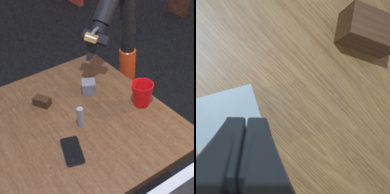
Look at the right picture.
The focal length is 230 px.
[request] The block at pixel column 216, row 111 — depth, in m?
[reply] Looks like 0.192 meters.
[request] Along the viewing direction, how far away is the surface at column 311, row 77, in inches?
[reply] Depth: 11.6 inches.
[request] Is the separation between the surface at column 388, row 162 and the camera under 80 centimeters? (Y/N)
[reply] Y
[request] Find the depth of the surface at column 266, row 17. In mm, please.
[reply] Maybe 283 millimeters.
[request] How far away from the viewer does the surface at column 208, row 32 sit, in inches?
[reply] It's 10.1 inches away.
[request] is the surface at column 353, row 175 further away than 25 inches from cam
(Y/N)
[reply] N
